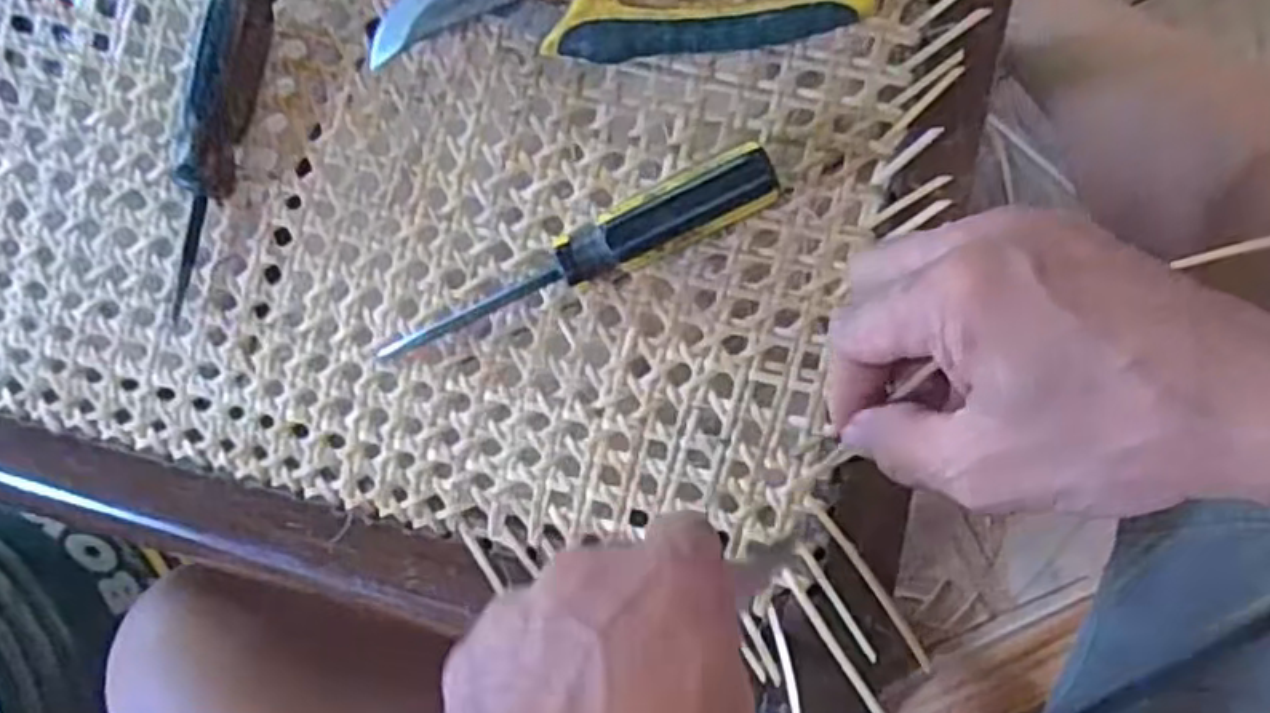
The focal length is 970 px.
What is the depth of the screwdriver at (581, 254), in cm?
36.3
